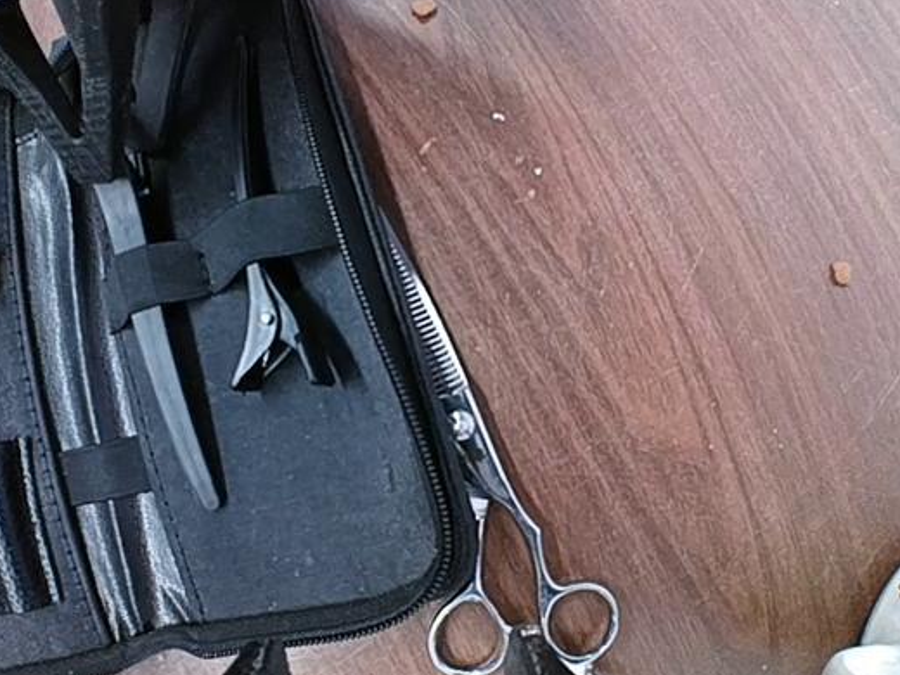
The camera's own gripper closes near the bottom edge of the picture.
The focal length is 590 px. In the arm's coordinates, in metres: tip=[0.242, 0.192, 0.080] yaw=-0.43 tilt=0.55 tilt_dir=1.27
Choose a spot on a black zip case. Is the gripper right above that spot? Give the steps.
Black zip case: pixel (25, 544)
Going straight down, the gripper lands at: (409, 593)
Error right in the image ≈ -0.118 m
Error up in the image ≈ 0.004 m
Image right, in the arm's axes = (cos(yaw), sin(yaw)) = (cos(-0.43), sin(-0.43)) = (0.909, -0.417)
Image up, in the arm's axes = (-sin(yaw), cos(yaw)) = (0.417, 0.909)
Move = error right × image right + error up × image up = -0.118 × (0.909, -0.417) + 0.004 × (0.417, 0.909) = (-0.106, 0.053) m
Target = tip + move = (0.242, 0.192) + (-0.106, 0.053) = (0.136, 0.245) m
Length of the move = √((-0.106)² + 0.053²) = 0.119 m
Lined up (within 0.02 m)? 0.119 ≥ 0.02, so no
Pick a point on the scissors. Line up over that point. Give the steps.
Scissors: pixel (490, 488)
Going straight down, the gripper lands at: (409, 593)
Error right in the image ≈ 0.022 m
Error up in the image ≈ 0.024 m
Image right, in the arm's axes = (cos(yaw), sin(yaw)) = (cos(-0.43), sin(-0.43)) = (0.909, -0.417)
Image up, in the arm's axes = (-sin(yaw), cos(yaw)) = (0.417, 0.909)
Move = error right × image right + error up × image up = 0.022 × (0.909, -0.417) + 0.024 × (0.417, 0.909) = (0.030, 0.013) m
Target = tip + move = (0.242, 0.192) + (0.030, 0.013) = (0.272, 0.205) m
Length of the move = √(0.030² + 0.013²) = 0.033 m
Lined up to begin with (within 0.02 m)? 0.033 ≥ 0.02, so no
